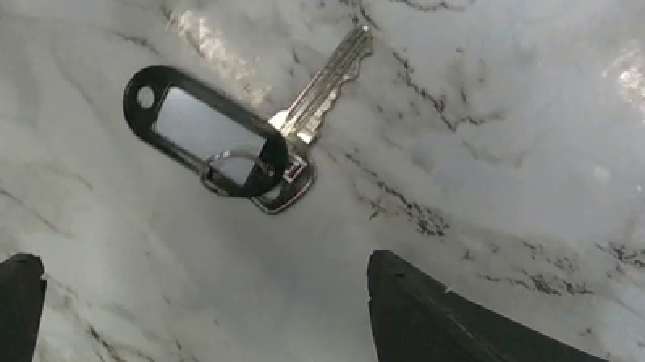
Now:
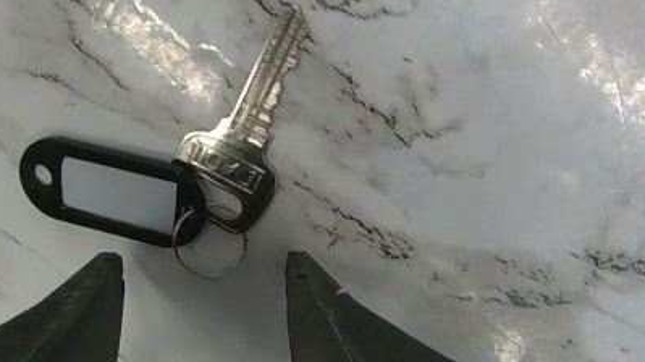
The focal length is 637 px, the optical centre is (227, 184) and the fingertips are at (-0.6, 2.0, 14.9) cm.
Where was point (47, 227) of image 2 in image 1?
[121, 173]
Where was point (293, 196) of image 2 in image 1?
[343, 168]
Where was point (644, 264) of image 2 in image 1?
out of view
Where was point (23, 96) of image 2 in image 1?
[113, 55]
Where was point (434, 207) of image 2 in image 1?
[471, 189]
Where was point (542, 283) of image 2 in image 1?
[566, 271]
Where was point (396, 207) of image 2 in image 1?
[436, 186]
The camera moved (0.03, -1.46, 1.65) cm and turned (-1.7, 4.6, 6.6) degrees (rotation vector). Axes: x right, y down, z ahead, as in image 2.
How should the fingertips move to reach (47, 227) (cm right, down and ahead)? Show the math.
Match in image 1: (121, 173)
Lens distortion: small
With the camera's turn undone = (121, 173) rotated by (1.7, -4.6, -6.6) degrees = (66, 169)
Shift in y = 169 - 227 = -58 px
Pixels from centre = 169 - 184 = -15 px
Depth = (focal length * move down - pixels from centre * move ahead) / shift = (637 * (-1.46) - (-15) * 1.65) / (-58) = (-930.02 - (-24.75)) / (-58) = -905.27 / (-58) = 15.6 cm
Right of the camera = (x - centre x) * depth / focal length = (47 - 227) * 15.6 / 637 = -4.4 cm
Down from the camera = (y - centre y) * depth / focal length = (227 - 184) * 15.6 / 637 = 1.1 cm
From the fingertips = (right, down, depth) - fingertips = (-4.4, 1.1, 15.6) - (-0.6, 2.0, 14.9) = (-3.8, -0.9, 0.7) cm
Between the fingers? maybe
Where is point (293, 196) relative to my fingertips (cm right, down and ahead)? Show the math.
Match in image 1: (343, 168)
Lens distortion: small
With the camera's turn undone = (343, 168) rotated by (1.7, -4.6, -6.6) degrees = (287, 139)
Shift in y = 139 - 196 = -57 px
Pixels from centre = 139 - 184 = -45 px
Depth = (focal length * move down - pixels from centre * move ahead) / shift = (637 * (-1.46) - (-45) * 1.65) / (-57) = (-930.02 - (-74.25)) / (-57) = -855.77 / (-57) = 15.0 cm
Right of the camera = (x - centre x) * depth / focal length = (293 - 227) * 15.0 / 637 = 1.6 cm
Down from the camera = (y - centre y) * depth / focal length = (196 - 184) * 15.0 / 637 = 0.3 cm
From the fingertips = (right, down, depth) - fingertips = (1.6, 0.3, 15.0) - (-0.6, 2.0, 14.9) = (2.2, -1.7, 0.1) cm
Between the fingers? maybe
